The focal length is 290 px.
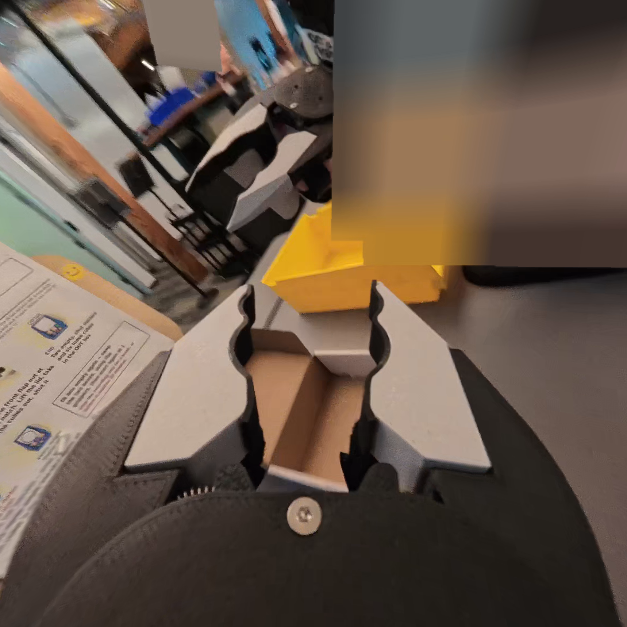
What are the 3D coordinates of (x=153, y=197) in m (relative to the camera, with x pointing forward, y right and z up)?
(4.472, -2.436, 1.766)

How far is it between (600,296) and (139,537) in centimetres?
43.1

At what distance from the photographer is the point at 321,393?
0.410m

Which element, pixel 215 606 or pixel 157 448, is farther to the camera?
pixel 157 448

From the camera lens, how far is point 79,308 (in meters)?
0.395

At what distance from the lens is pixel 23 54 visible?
3705 millimetres

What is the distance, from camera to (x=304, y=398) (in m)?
0.383

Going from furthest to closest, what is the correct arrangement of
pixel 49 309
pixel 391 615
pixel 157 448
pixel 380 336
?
pixel 49 309 → pixel 380 336 → pixel 157 448 → pixel 391 615

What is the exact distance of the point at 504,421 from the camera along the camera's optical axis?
0.229ft

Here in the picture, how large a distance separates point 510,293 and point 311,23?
35.0cm

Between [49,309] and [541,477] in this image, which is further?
[49,309]

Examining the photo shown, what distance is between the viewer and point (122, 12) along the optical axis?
4.425m

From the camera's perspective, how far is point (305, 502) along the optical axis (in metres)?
0.053

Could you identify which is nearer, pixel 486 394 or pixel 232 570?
pixel 232 570

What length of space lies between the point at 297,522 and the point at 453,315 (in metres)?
0.394

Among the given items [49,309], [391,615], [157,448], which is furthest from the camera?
[49,309]

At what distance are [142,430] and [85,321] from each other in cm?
42.0

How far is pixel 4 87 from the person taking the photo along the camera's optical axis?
2069 mm

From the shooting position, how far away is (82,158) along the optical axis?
240.1 cm

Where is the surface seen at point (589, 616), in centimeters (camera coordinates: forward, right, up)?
(4.3, 4.0, -4.4)

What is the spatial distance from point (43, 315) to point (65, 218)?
4.033m

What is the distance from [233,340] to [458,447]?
0.069 meters

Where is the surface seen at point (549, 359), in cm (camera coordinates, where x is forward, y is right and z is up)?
(30.0, 24.2, -4.7)
